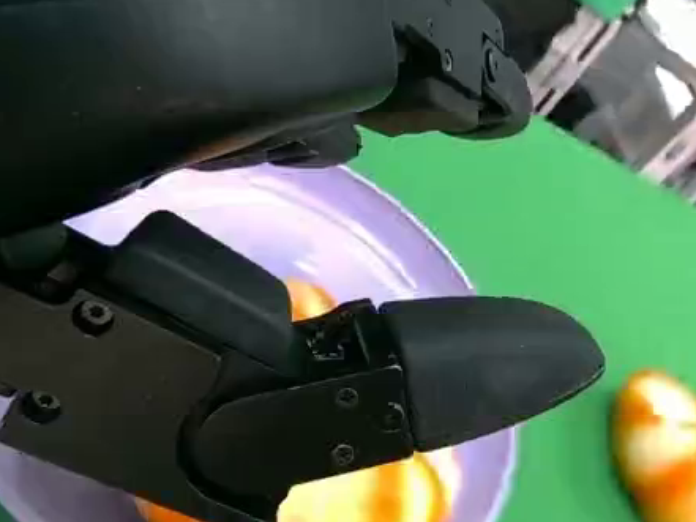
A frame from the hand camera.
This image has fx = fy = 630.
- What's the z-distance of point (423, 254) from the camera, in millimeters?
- Point (423, 254) sits about 285 millimeters away.
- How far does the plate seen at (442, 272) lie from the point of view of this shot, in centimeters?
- Estimated at 28.2 centimeters.
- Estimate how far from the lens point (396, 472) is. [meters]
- That's 0.175 meters.
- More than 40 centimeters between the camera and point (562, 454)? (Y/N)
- N
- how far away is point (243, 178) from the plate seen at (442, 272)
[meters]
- Somewhere around 0.098 meters.
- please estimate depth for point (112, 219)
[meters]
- Its depth is about 0.239 meters.
